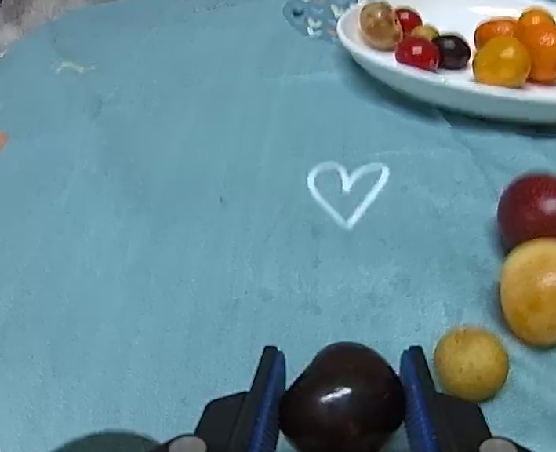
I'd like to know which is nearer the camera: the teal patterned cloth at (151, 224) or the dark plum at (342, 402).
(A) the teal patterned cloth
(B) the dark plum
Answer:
B
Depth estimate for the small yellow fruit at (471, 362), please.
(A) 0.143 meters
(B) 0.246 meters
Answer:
A
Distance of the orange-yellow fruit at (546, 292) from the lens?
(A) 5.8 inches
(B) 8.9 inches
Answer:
A
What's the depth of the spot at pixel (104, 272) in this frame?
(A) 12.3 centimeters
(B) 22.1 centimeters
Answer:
B
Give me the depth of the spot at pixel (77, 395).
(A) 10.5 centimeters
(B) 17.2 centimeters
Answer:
B
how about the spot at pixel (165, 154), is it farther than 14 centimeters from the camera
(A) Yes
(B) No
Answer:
A
